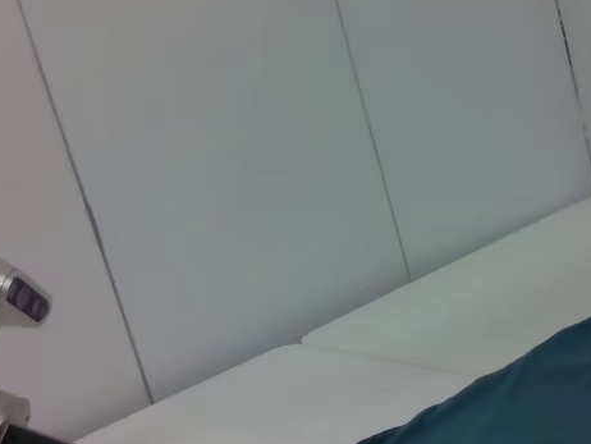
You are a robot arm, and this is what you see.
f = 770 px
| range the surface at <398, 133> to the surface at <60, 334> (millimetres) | 549 |
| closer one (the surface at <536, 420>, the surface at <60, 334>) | surface at <536, 420> |
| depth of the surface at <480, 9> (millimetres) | 1221 |
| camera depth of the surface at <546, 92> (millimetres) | 1288 |
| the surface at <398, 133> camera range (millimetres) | 1150 |
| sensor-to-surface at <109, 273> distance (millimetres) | 957 |
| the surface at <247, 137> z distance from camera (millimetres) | 1038 |
